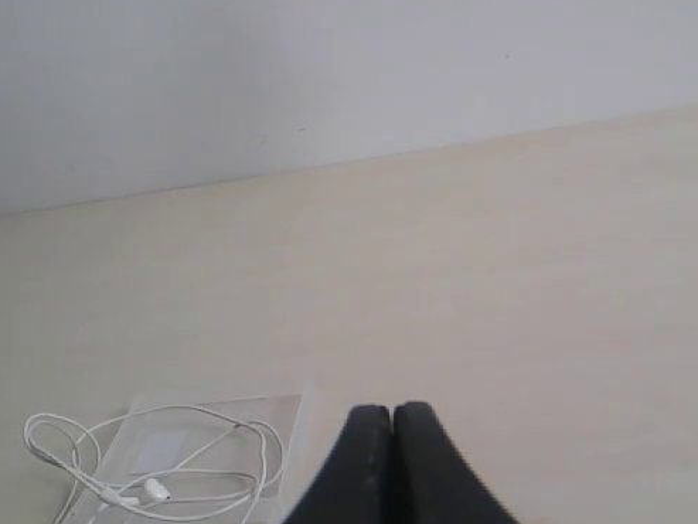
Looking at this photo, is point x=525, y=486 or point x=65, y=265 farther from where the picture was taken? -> Point x=65, y=265 sits farther back.
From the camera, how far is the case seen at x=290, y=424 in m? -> About 0.407 m.
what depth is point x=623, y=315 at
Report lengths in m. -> Point x=623, y=315 sits about 0.428 m away.
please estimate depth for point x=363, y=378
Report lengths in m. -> Somewhere near 0.428 m.
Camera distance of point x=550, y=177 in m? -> Its depth is about 0.605 m.
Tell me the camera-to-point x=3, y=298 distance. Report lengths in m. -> Somewhere near 0.624 m.
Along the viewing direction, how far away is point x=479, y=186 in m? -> 0.617 m or so.
